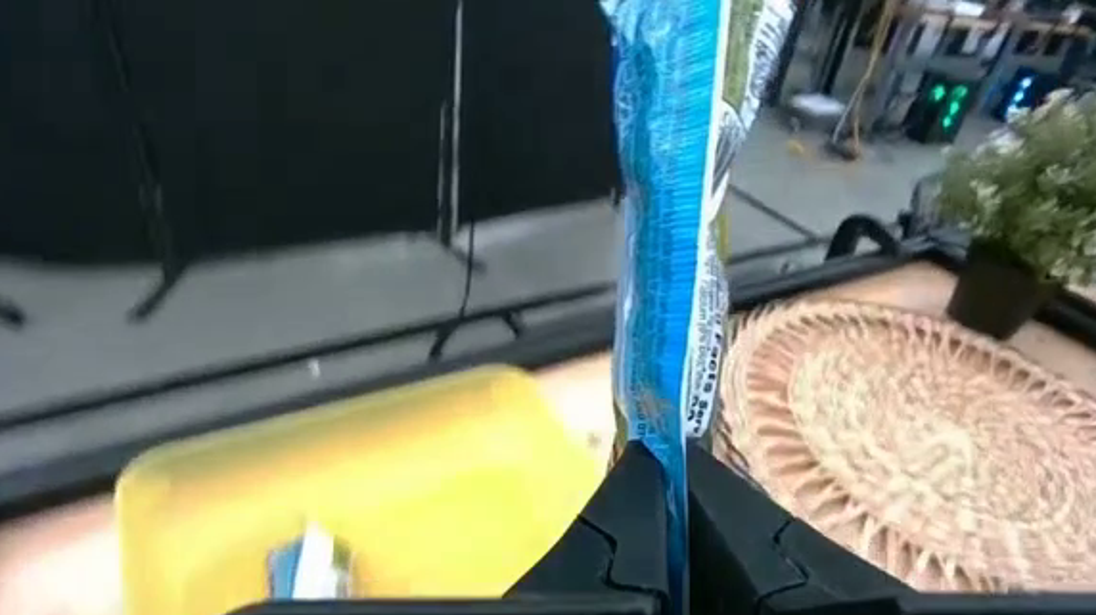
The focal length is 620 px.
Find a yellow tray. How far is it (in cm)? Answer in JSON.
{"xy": [382, 478], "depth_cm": 34.8}
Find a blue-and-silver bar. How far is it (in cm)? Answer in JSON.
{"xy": [656, 456], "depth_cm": 9.7}
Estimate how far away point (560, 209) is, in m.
2.57
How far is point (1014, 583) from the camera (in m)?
0.36
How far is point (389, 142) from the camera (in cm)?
199.2
